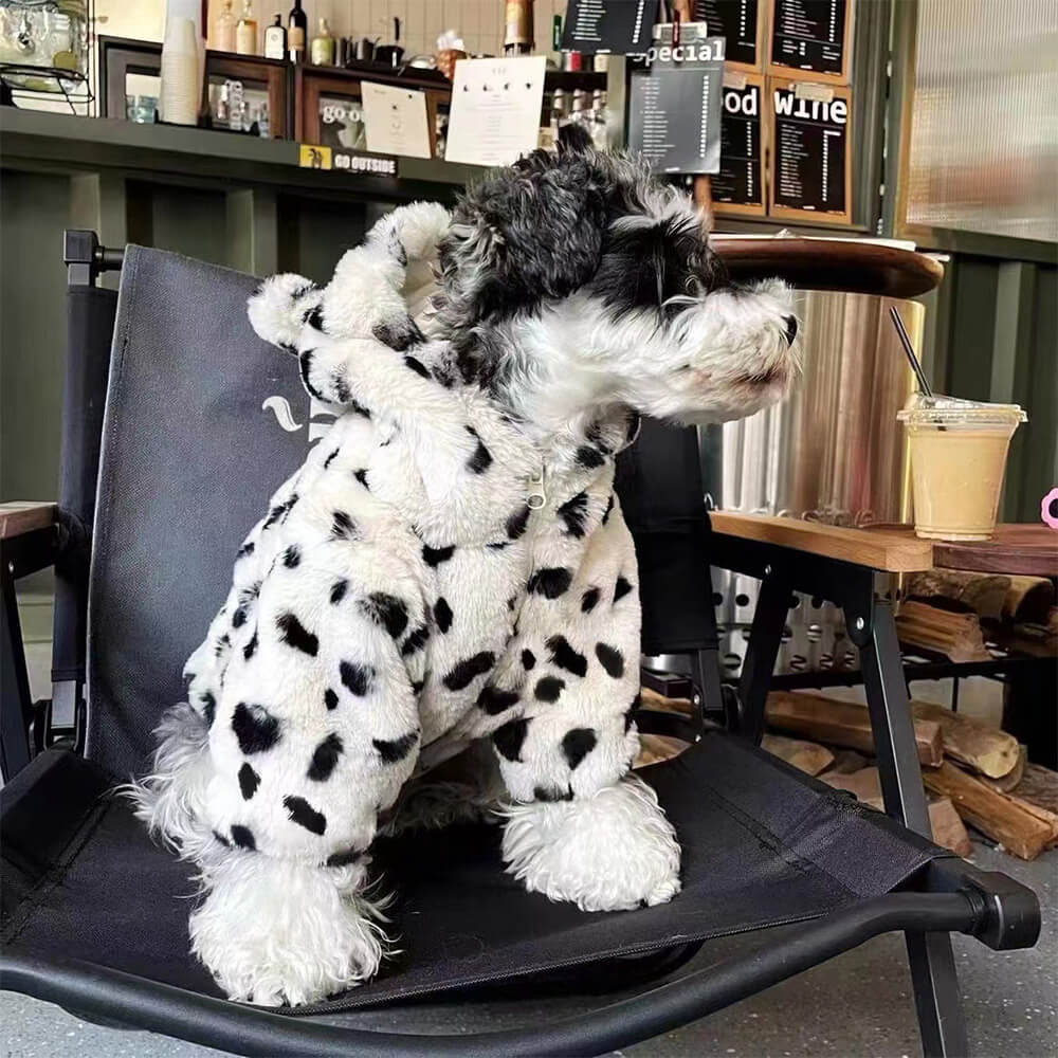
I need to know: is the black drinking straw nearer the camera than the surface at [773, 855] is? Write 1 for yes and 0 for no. 0
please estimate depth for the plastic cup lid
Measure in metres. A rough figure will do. 1.3 metres
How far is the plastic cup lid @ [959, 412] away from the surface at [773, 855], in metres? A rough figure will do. 0.4 metres
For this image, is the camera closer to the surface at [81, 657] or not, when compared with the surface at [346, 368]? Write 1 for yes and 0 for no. 0
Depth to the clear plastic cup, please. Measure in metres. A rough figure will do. 1.3 metres
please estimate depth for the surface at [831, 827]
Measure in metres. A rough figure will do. 1.2 metres
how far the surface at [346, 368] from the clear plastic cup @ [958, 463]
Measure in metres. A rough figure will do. 0.5 metres
